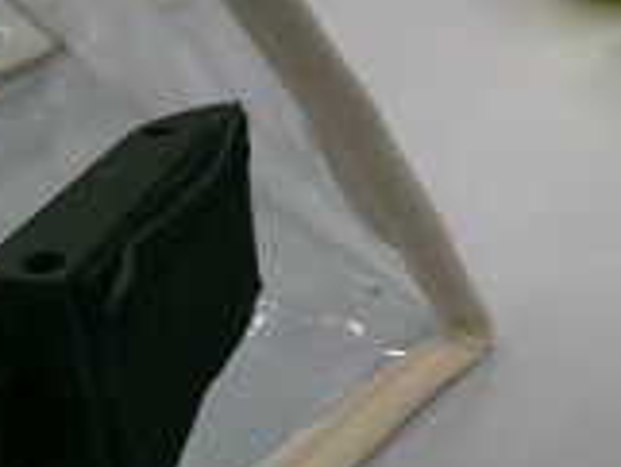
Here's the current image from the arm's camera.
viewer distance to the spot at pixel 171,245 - 8.7 cm
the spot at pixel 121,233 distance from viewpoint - 8.1 cm
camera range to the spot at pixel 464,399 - 17.6 cm
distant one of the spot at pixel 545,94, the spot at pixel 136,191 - The spot at pixel 545,94
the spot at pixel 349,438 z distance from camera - 17.1 cm
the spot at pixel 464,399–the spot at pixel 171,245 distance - 10.5 cm
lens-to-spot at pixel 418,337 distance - 19.2 cm
